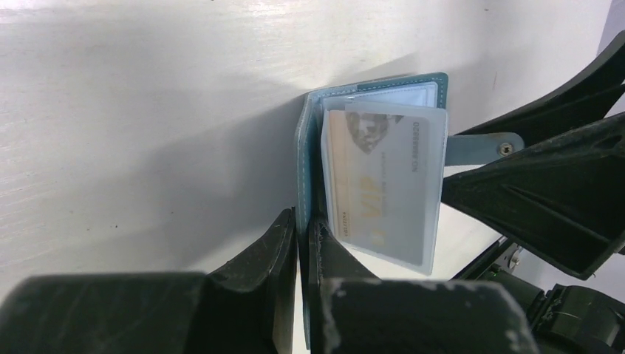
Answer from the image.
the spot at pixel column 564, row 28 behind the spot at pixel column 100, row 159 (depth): 234 mm.
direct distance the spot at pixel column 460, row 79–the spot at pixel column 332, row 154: 159 mm.
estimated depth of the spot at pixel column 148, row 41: 117 mm.
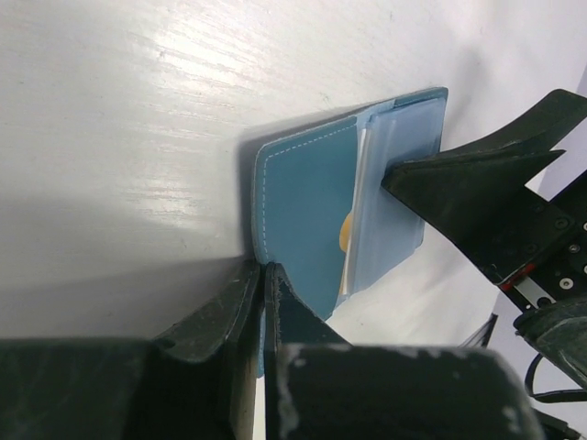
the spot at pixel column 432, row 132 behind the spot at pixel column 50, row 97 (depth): 144 mm.
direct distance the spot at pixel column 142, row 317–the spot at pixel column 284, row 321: 53 mm.
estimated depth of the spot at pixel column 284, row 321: 88 mm.
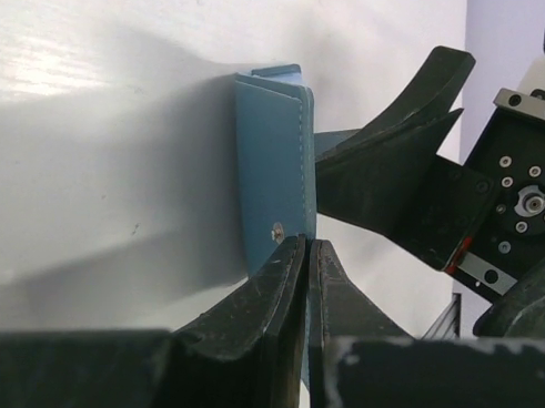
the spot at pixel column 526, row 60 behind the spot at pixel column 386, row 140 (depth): 484 mm.
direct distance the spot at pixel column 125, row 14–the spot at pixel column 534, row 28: 706 mm.
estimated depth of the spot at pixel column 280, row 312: 89 mm.
